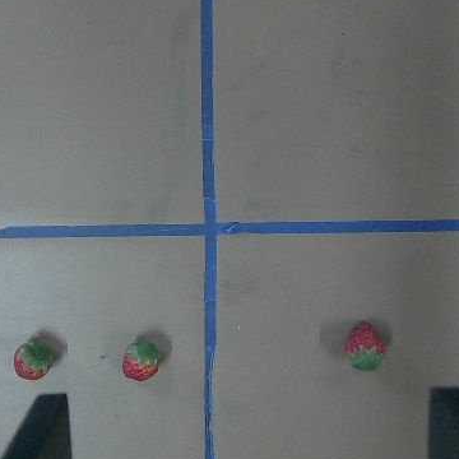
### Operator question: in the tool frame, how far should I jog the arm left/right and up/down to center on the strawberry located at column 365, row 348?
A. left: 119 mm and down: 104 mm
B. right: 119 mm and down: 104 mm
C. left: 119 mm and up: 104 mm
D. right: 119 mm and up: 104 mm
B

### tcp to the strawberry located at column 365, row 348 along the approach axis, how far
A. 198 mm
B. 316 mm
B

